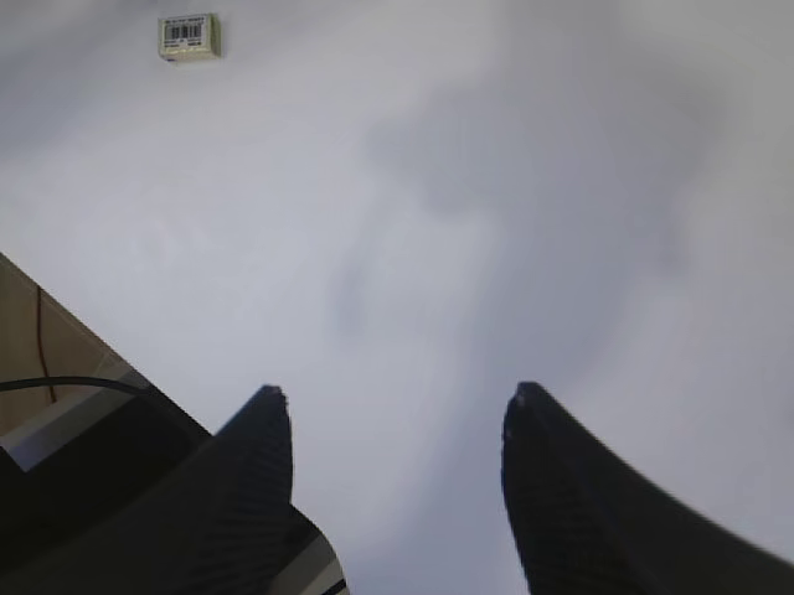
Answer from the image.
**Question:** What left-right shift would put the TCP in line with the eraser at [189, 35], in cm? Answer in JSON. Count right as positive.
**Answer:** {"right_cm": -11.1}

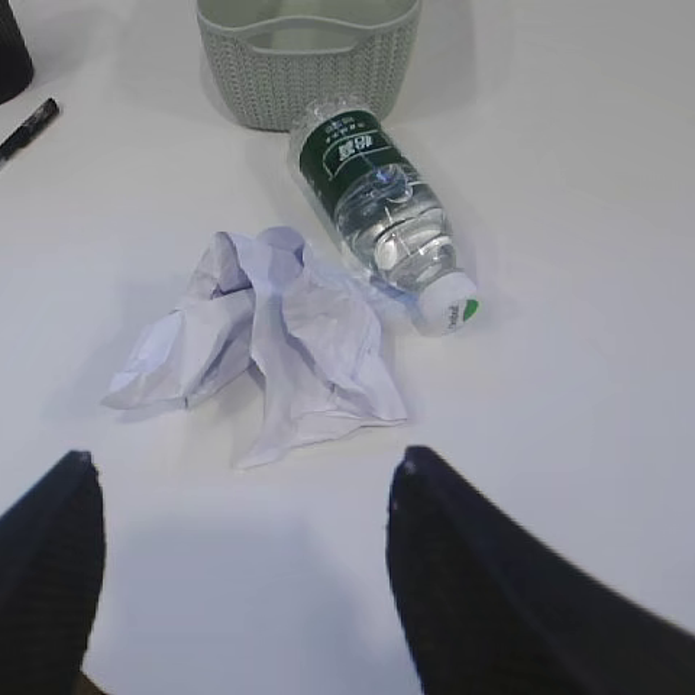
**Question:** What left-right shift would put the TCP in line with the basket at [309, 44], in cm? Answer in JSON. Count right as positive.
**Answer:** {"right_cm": 5.1}

